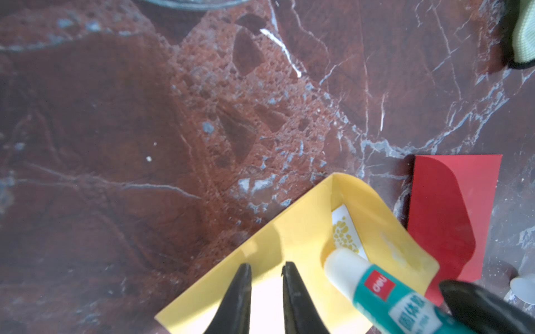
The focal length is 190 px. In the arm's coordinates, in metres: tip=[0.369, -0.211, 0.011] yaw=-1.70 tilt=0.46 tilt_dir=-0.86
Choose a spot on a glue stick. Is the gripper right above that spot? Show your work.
Glue stick: pixel (376, 286)
Spot straight below the gripper: (263, 266)
Gap right in the image ≈ 0.048 m
Gap up in the image ≈ -0.004 m
Image right, in the arm's axes = (cos(yaw), sin(yaw)) = (cos(-1.70), sin(-1.70)) = (-0.129, -0.992)
Image up, in the arm's axes = (-sin(yaw), cos(yaw)) = (0.992, -0.129)
Move = gap right * image right + gap up * image up = 0.048 * (-0.129, -0.992) + (-0.004) * (0.992, -0.129) = (-0.010, -0.047) m
New position = tip + move = (0.369, -0.211) + (-0.010, -0.047) = (0.359, -0.258) m
Distance to move = sqrt((-0.010)^2 + (-0.047)^2) = 0.048 m
Lined up (within 0.02 m)? 0.048 >= 0.02, so no
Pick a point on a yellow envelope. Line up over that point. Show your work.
Yellow envelope: pixel (289, 237)
Spot straight below the gripper: (263, 266)
Gap right in the image ≈ 0.015 m
Gap up in the image ≈ 0.012 m
Image right, in the arm's axes = (cos(yaw), sin(yaw)) = (cos(-1.70), sin(-1.70)) = (-0.129, -0.992)
Image up, in the arm's axes = (-sin(yaw), cos(yaw)) = (0.992, -0.129)
Move = gap right * image right + gap up * image up = 0.015 * (-0.129, -0.992) + 0.012 * (0.992, -0.129) = (0.010, -0.016) m
New position = tip + move = (0.369, -0.211) + (0.010, -0.016) = (0.379, -0.227) m
Distance to move = sqrt(0.010^2 + (-0.016)^2) = 0.019 m
Lined up before moving (within 0.02 m)? 0.019 < 0.02, so yes
